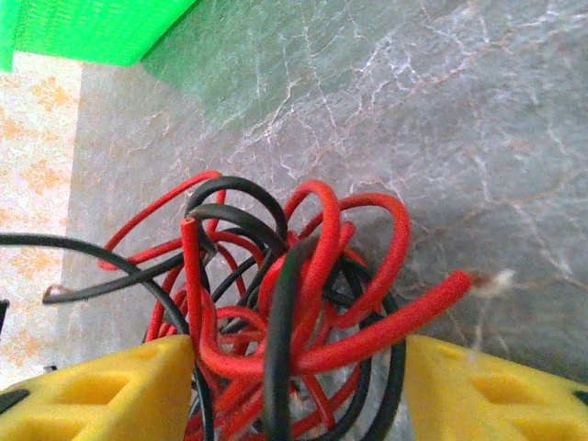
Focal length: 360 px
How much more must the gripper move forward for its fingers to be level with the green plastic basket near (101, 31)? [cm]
20.8 cm
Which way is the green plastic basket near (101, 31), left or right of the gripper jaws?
left
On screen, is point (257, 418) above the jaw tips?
no
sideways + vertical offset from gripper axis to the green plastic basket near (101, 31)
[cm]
left: 13.6 cm; up: 8.0 cm
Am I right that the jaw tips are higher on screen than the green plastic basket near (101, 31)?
no
